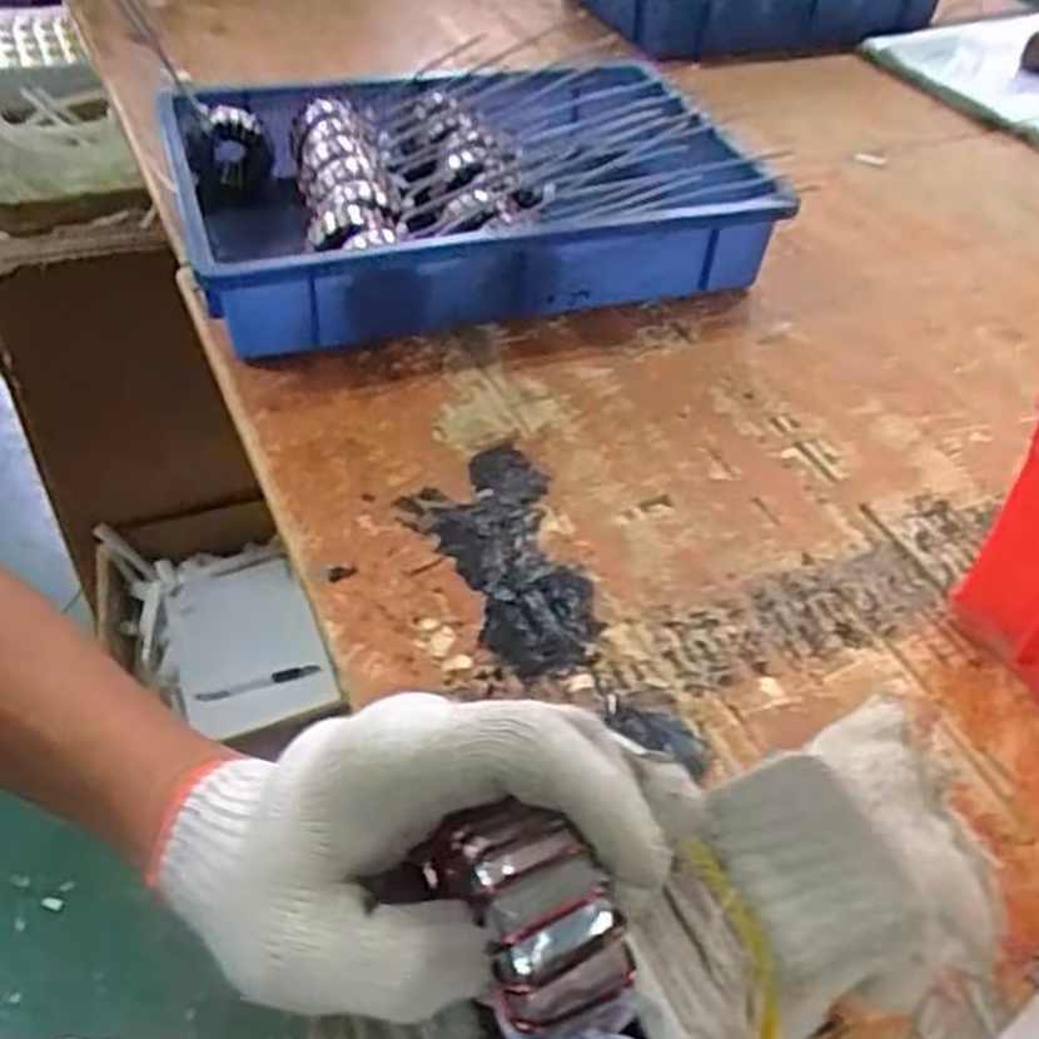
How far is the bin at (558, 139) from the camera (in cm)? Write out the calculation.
Endpoints: (194, 281), (796, 194)
Actual size ≈ 44.5 cm
Apparent size = sqrt((796 - 194)^2 + (281 - 194)^2) = 608 px
Focal length ≈ 980 px
Distance from the camera = focal length * actual size / apparent size = 980 * 44.5 / 608 = 71.7 cm
